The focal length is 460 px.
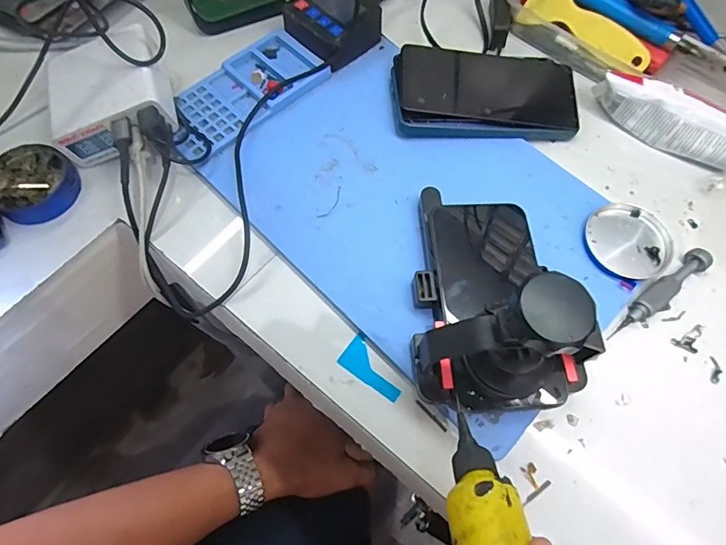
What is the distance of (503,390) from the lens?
27.6 centimetres

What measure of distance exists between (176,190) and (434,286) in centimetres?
22.2

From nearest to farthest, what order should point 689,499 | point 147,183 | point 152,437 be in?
1. point 689,499
2. point 147,183
3. point 152,437

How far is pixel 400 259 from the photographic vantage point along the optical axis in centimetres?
34.4

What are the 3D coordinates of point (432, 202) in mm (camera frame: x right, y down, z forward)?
(52, -53, 343)

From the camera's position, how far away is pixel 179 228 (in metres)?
0.36

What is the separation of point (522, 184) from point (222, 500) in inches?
14.11

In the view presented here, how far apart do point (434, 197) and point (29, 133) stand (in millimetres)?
361

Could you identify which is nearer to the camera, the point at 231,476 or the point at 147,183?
the point at 147,183

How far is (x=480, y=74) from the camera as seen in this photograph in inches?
29.51

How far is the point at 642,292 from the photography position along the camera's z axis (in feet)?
1.10

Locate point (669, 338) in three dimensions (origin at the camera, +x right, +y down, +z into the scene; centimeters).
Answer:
(22.4, 4.8, 33.1)

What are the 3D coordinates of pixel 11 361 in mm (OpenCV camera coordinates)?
(-271, 69, 359)

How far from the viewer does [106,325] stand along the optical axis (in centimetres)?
42.2

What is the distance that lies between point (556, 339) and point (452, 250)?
12.5 centimetres

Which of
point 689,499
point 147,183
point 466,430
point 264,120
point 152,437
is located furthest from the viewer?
point 152,437

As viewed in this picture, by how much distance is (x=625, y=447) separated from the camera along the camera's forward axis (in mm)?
301

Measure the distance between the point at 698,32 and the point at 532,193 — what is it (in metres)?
0.22

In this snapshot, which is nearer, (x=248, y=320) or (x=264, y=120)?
(x=248, y=320)

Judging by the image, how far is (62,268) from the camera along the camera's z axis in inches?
13.54

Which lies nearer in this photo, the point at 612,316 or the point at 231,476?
the point at 612,316

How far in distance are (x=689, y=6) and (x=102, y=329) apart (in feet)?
1.94

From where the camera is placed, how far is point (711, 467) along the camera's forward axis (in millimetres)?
296
